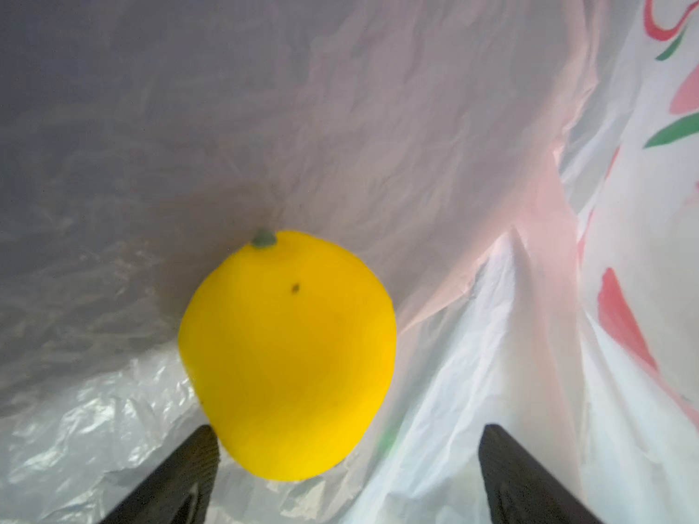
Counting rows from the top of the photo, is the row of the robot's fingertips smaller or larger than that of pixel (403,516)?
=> smaller
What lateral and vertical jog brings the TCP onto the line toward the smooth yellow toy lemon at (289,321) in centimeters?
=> left by 1.6 centimeters and up by 4.0 centimeters
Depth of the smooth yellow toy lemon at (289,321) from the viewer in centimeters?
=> approximately 8.2 centimeters
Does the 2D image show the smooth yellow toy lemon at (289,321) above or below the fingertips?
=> above
